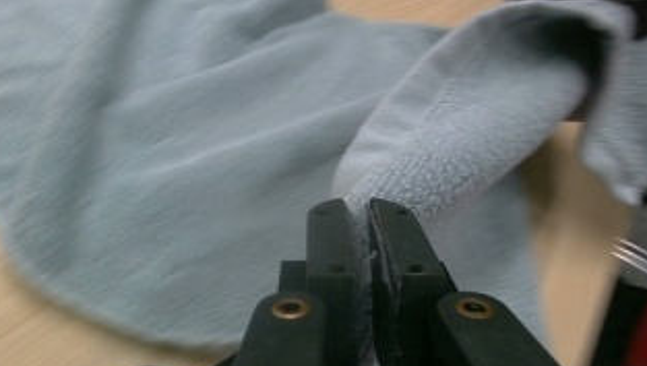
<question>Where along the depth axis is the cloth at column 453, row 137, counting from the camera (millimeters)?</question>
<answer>About 169 mm</answer>
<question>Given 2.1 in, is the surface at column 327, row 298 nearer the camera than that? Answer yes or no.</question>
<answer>No</answer>
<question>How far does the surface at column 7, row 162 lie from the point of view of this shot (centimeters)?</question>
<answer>About 23.0 cm</answer>
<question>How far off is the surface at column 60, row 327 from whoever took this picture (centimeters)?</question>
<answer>About 17.4 cm</answer>
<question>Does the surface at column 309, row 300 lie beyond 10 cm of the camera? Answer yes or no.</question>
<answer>No</answer>
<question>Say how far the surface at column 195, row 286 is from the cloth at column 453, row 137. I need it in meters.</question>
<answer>About 0.123 m</answer>
